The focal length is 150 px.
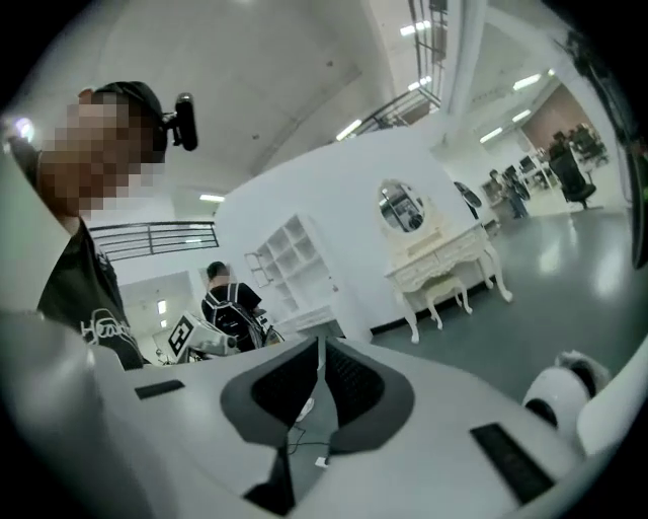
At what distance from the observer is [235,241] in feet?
9.283

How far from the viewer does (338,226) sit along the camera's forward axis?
1.884m

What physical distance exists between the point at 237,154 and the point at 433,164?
5891 millimetres

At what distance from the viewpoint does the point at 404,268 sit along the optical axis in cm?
124.1

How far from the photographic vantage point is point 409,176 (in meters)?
1.417

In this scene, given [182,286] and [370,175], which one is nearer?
[370,175]

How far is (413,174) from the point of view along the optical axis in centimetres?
139.4

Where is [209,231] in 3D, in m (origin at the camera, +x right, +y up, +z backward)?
(-2.887, 0.813, -3.352)

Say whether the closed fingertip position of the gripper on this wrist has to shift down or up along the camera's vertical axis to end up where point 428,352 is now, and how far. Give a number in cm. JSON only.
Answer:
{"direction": "down", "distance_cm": 70.6}

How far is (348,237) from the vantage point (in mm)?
1848

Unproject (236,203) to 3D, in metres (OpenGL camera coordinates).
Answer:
(-1.715, 1.203, -2.713)

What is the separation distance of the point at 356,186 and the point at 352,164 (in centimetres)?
28.8

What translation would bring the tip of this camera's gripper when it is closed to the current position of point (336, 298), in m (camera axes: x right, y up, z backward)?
(0.162, -0.328, -1.528)

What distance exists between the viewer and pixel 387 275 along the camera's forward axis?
1.325 metres

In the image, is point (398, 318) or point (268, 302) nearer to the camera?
point (398, 318)

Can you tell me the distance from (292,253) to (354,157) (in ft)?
5.070

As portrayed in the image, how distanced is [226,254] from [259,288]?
58.83 inches

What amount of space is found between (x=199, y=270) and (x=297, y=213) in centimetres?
239.4

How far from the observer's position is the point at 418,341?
4.067 feet

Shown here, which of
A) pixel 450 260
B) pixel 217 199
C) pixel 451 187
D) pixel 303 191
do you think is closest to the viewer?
pixel 450 260

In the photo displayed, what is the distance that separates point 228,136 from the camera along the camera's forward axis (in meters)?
3.500

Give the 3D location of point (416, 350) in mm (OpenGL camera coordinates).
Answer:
(864, -795, -1166)

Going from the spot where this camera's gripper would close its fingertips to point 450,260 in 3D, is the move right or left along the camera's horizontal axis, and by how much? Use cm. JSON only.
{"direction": "right", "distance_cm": 106.7}

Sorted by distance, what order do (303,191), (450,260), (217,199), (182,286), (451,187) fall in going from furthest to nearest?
1. (217,199)
2. (182,286)
3. (303,191)
4. (451,187)
5. (450,260)

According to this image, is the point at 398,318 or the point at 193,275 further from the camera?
the point at 193,275

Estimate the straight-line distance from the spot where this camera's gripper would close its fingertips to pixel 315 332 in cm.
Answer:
206.5

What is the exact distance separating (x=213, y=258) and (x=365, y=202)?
10.414ft
